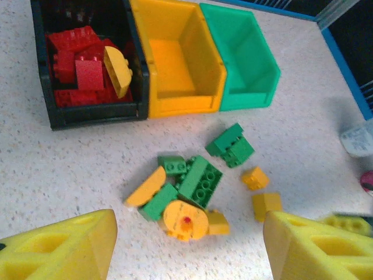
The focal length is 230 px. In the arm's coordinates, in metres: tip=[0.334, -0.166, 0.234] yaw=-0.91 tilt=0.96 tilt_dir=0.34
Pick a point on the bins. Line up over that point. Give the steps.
Bins: at (175, 107)
Going straight down, the gripper lands at: (116, 234)
Gap right in the picture: about 0.056 m
Gap up in the picture: about 0.173 m
Picture right, in the arm's axes = (cos(yaw), sin(yaw)) = (cos(-0.91), sin(-0.91)) = (0.614, -0.790)
Picture up, in the arm's axes = (-sin(yaw), cos(yaw)) = (0.790, 0.614)
Move = gap right * picture right + gap up * picture up = 0.056 * (0.614, -0.790) + 0.173 * (0.790, 0.614) = (0.171, 0.062) m
Target = tip + move = (0.334, -0.166) + (0.171, 0.062) = (0.505, -0.104) m
Distance to move = sqrt(0.171^2 + 0.062^2) = 0.182 m
Lined up already (within 0.02 m)? 0.182 >= 0.02, so no
